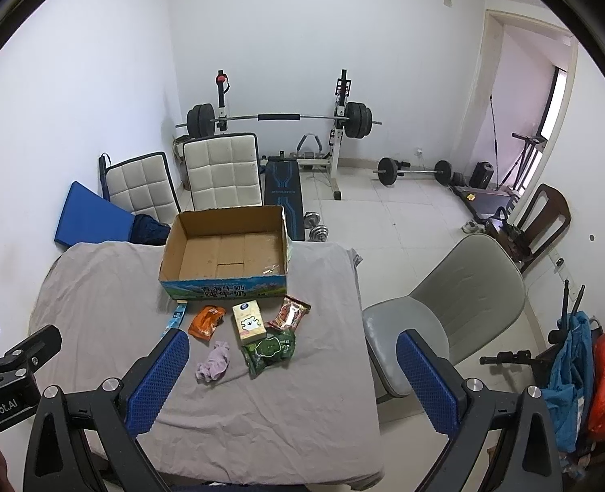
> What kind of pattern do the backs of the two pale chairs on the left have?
a grid of padded squares
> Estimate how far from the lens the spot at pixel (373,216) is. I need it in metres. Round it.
2.0m
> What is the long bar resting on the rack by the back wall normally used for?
lifting weights
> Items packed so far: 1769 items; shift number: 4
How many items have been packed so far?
1769 items
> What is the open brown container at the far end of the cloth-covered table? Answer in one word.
box
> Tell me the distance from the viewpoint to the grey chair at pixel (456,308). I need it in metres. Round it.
0.8m
